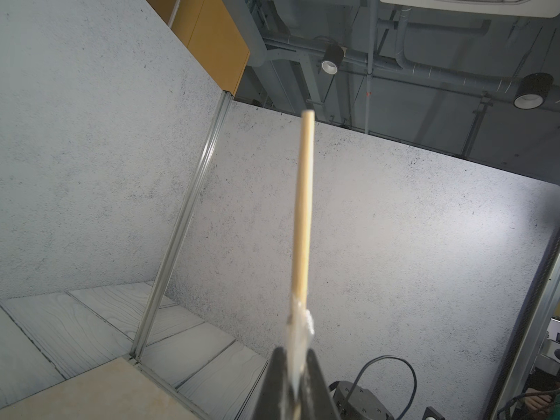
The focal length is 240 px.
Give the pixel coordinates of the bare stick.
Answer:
(302, 218)

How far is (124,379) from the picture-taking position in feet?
2.310

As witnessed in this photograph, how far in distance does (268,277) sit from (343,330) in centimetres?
26.9

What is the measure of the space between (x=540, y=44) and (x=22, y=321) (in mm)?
3024

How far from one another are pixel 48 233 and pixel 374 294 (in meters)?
0.807

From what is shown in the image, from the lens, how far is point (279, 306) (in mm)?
727

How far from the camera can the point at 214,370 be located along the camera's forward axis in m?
0.747

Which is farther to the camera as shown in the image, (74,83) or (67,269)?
(67,269)

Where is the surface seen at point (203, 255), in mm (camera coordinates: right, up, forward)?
(-268, -156, 839)

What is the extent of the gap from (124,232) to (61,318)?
0.246m

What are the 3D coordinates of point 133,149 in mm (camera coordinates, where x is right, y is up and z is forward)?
(-385, 148, 643)

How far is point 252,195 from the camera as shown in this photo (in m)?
0.805

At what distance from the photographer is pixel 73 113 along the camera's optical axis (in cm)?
50.6

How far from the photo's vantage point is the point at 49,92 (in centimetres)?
46.4

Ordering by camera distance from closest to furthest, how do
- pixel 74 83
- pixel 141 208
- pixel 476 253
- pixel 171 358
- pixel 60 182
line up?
pixel 74 83, pixel 60 182, pixel 476 253, pixel 141 208, pixel 171 358

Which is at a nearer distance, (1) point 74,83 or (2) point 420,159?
(1) point 74,83

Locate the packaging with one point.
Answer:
(300, 327)

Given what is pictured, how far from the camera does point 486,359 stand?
0.542 m

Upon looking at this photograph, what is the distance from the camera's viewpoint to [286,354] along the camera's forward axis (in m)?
0.082
